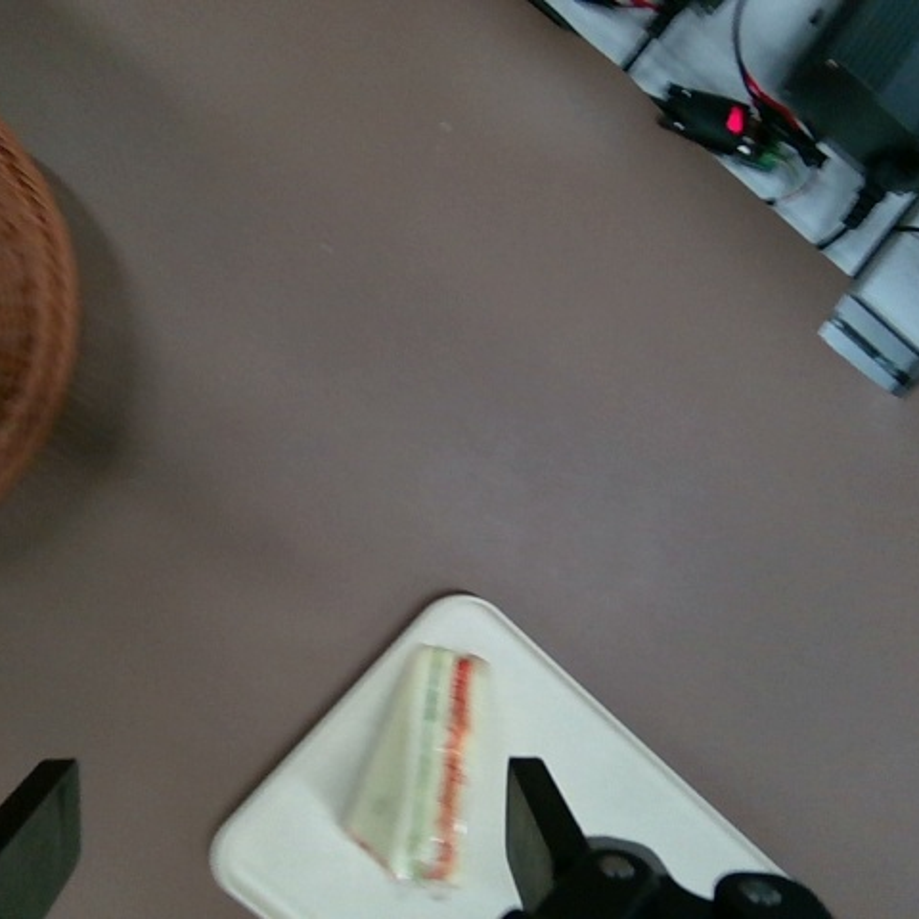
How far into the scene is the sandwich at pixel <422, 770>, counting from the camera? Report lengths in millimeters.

455 millimeters

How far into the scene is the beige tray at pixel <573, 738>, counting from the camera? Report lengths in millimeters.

524 millimeters

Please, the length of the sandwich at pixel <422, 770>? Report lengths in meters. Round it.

0.14 meters

